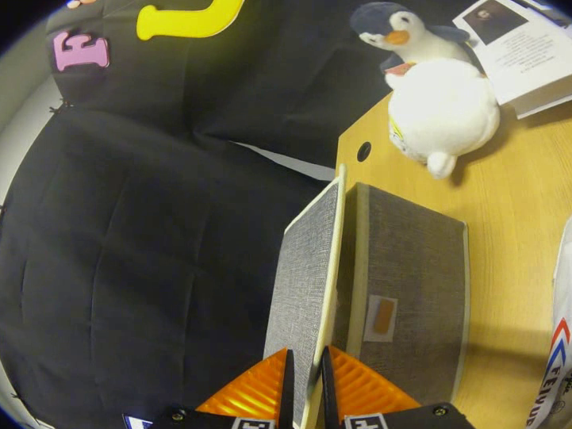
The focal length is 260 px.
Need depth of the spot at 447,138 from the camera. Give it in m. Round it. 0.25
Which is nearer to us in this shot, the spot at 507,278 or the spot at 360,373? spot at 360,373
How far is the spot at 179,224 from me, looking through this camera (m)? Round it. 0.94
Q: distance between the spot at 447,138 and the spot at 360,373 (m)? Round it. 0.29
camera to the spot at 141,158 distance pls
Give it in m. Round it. 0.98
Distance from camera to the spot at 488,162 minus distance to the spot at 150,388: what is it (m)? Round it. -0.42
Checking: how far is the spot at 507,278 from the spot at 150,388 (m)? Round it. 1.14
